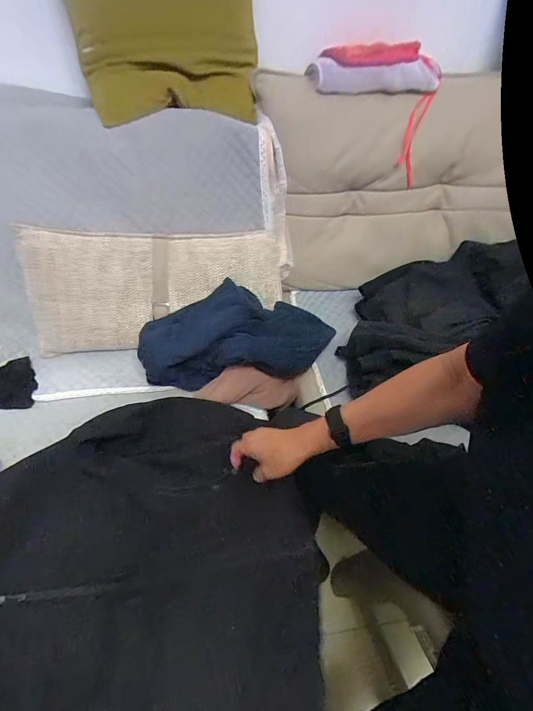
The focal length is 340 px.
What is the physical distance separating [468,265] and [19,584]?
1.185 metres

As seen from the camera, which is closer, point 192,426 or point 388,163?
point 192,426

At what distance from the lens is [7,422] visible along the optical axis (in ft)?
2.517

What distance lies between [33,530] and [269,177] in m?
0.924

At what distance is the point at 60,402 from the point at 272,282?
597 millimetres

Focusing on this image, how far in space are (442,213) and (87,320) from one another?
101.7 cm

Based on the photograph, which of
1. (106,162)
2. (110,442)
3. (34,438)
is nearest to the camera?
(110,442)

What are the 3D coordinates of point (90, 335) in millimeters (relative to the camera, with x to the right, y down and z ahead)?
(-438, -51, 859)

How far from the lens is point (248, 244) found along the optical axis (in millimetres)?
894

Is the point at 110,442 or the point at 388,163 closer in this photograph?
the point at 110,442

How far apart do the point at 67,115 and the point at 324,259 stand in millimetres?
742

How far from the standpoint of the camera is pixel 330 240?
1025 mm

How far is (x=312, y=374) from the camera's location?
0.853m

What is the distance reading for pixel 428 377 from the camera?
0.441m

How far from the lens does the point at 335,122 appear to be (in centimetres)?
90.8

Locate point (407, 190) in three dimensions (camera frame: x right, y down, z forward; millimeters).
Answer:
(400, -468, 979)

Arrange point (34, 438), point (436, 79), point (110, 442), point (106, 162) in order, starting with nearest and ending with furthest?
1. point (110, 442)
2. point (34, 438)
3. point (106, 162)
4. point (436, 79)

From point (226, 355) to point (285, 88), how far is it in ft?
2.290

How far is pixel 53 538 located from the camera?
0.593m

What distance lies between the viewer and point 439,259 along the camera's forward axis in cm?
102.1

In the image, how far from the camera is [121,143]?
820 mm

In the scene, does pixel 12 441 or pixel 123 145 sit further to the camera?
pixel 123 145

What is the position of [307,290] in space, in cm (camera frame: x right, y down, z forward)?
(12.6, -20.2, 106.6)
